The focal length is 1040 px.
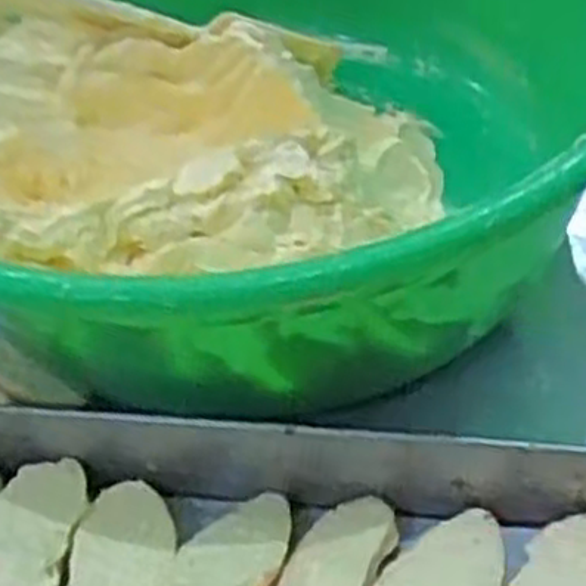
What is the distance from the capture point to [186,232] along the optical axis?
18.58 inches

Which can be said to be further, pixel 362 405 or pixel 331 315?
pixel 362 405

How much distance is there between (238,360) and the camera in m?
0.43

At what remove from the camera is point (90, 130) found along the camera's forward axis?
0.62 meters

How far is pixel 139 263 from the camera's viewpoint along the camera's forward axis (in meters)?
0.47

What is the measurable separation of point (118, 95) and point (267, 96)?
0.285 ft

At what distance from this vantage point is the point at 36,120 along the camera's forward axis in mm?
605

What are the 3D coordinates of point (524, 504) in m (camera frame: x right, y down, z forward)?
(0.100, 0.091, 0.438)

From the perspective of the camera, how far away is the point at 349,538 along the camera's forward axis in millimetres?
438

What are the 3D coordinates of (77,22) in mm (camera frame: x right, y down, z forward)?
(-121, -151, 618)

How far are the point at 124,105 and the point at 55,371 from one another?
0.18 meters

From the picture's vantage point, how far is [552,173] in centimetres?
38.2

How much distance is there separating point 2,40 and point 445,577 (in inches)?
16.08

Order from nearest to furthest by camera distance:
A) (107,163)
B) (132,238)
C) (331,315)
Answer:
1. (331,315)
2. (132,238)
3. (107,163)

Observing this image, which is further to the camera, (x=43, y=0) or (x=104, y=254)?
(x=43, y=0)

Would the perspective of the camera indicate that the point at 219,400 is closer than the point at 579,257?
Yes

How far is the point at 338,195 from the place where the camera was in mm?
512

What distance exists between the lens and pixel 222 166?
1.625 feet

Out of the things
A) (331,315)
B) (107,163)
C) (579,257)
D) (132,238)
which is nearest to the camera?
(331,315)

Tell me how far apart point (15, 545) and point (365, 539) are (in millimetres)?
150

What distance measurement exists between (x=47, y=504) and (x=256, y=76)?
269 millimetres

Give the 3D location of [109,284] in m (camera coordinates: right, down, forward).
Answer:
(-0.063, -0.002, 0.369)

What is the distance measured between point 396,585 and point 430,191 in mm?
264
